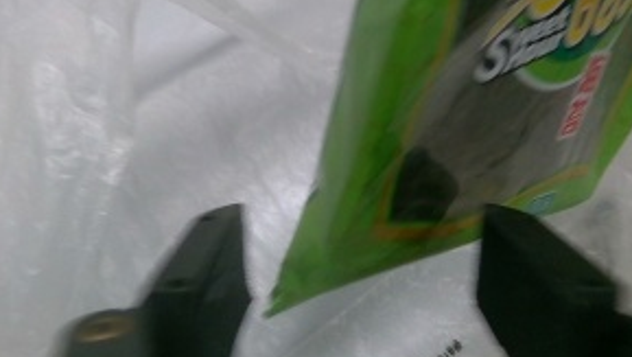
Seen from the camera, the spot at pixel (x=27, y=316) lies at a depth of 141 mm.
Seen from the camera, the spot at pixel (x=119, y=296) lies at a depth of 147 mm.
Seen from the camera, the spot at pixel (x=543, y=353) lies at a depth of 71 mm.
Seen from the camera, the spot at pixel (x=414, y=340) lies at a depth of 147 mm.
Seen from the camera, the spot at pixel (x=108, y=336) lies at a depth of 64 mm.
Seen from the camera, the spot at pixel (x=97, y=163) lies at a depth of 163 mm.
